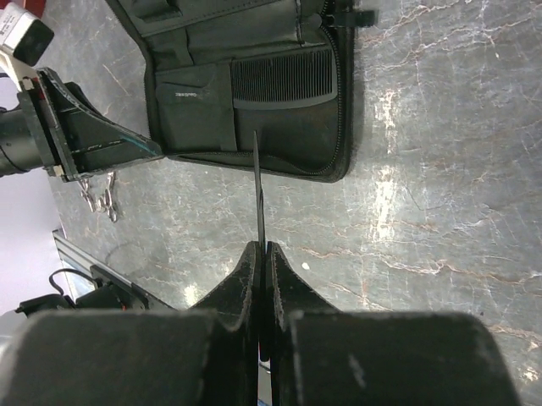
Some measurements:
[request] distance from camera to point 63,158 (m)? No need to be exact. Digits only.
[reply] 0.30
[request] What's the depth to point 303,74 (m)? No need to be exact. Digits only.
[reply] 0.21
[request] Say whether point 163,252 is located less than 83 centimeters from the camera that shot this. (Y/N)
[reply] Y
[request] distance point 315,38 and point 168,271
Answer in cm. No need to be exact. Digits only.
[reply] 36
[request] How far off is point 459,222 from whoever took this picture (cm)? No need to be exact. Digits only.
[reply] 20
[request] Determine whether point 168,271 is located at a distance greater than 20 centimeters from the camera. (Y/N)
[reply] Y
